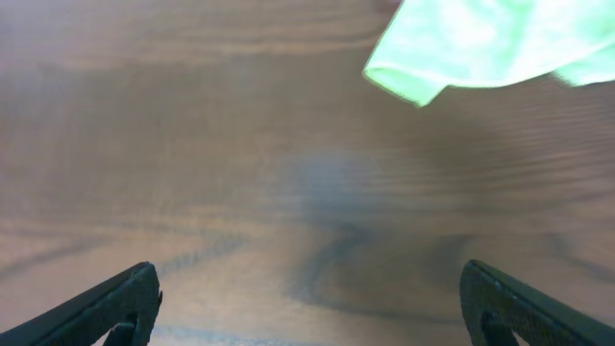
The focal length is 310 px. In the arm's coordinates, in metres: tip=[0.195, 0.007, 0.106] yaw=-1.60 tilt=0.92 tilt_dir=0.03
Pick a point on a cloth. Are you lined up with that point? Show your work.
Cloth: at (471, 43)
Going straight down, the gripper lands at: (320, 313)
Error right in the image ~ 0.140 m
Error up in the image ~ 0.219 m
Image right, in the arm's axes = (cos(yaw), sin(yaw)) = (cos(-1.60), sin(-1.60)) = (-0.029, -1.000)
Image up, in the arm's axes = (-sin(yaw), cos(yaw)) = (1.000, -0.029)
Move = error right * image right + error up * image up = 0.140 * (-0.029, -1.000) + 0.219 * (1.000, -0.029) = (0.215, -0.146) m
New position = tip + move = (0.195, 0.007) + (0.215, -0.146) = (0.410, -0.139) m
Distance to move = sqrt(0.215**2 + (-0.146)**2) = 0.260 m
Lined up (within 0.02 m)? 0.260 >= 0.02, so no
